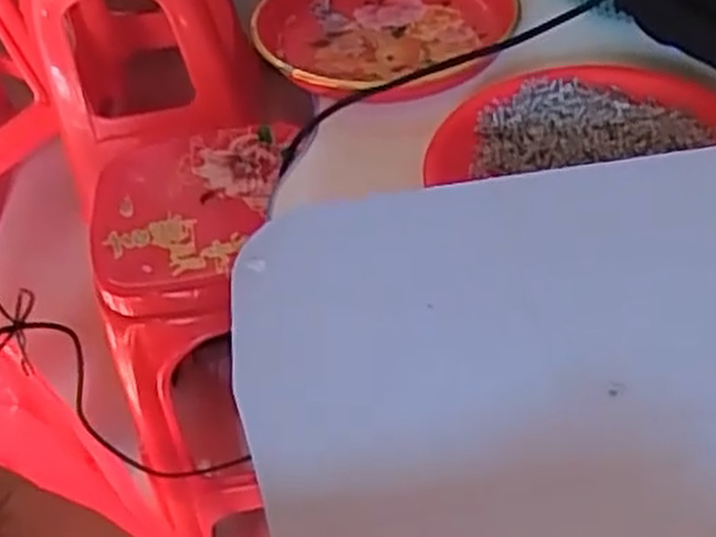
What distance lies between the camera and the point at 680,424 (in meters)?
0.384

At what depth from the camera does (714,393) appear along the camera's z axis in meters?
0.397

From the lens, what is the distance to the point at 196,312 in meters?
0.952

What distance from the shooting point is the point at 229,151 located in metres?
1.092

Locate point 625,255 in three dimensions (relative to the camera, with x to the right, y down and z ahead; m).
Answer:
(0.143, -0.007, 0.453)

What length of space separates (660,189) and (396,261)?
0.513 ft

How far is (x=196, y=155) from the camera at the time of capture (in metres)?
1.083

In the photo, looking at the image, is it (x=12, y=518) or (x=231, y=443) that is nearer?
(x=12, y=518)

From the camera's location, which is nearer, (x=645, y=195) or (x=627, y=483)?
(x=627, y=483)

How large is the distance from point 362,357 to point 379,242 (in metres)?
0.071

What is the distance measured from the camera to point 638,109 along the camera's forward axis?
24.08 inches

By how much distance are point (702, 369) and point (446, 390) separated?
0.409 ft

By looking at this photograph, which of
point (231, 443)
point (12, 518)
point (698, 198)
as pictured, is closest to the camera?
point (12, 518)

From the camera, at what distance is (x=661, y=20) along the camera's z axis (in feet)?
2.033

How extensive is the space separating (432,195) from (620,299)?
0.411ft

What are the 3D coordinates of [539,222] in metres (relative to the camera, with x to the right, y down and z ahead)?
(0.100, -0.025, 0.471)

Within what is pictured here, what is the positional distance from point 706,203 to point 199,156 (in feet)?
2.383

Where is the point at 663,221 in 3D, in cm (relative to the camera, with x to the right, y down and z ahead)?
(16.9, -2.6, 46.9)

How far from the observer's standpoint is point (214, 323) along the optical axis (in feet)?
3.150

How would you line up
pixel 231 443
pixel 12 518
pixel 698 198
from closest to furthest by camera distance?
pixel 12 518 < pixel 698 198 < pixel 231 443

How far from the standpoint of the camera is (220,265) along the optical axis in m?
0.945

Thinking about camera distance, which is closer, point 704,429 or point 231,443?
point 704,429

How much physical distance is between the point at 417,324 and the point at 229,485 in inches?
28.34
